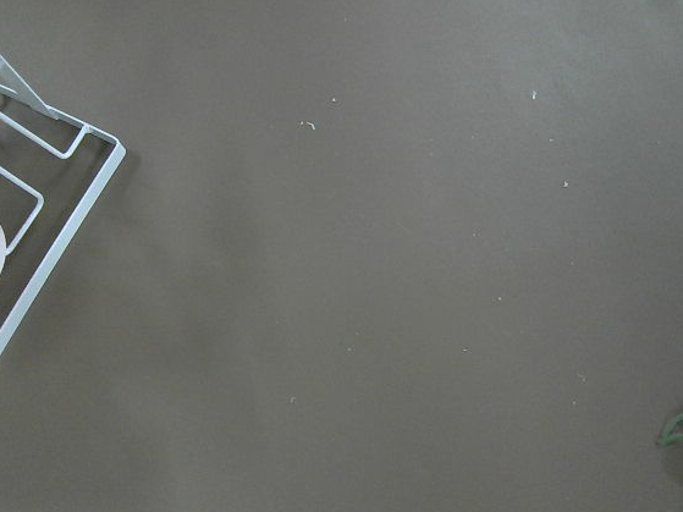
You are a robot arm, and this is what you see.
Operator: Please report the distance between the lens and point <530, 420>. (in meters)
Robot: The depth of point <530, 420> is 0.354 m.
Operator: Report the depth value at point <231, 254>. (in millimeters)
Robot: Point <231, 254> is at a depth of 371 mm.
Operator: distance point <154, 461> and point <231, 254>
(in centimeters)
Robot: Taking depth into account, point <154, 461> and point <231, 254> are 13.2 cm apart.
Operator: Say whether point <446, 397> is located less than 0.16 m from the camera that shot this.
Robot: Nope
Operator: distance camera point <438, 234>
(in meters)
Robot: The camera is separated from point <438, 234> by 0.382 m.
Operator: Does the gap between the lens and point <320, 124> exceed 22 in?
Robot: Nope
